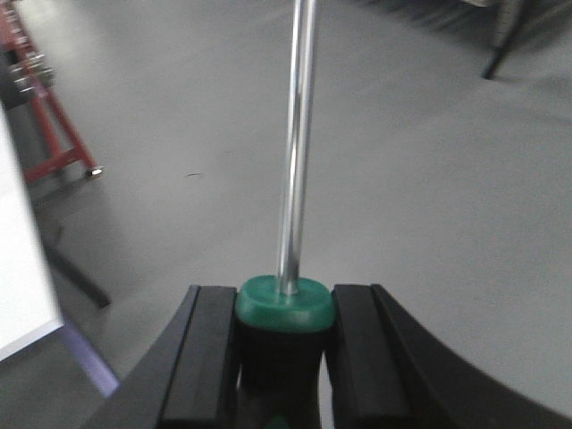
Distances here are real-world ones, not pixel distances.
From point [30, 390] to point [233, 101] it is five feet.
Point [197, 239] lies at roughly five feet from the camera.
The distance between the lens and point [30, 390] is four feet.
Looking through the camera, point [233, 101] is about seven feet away.
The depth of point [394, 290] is four feet.
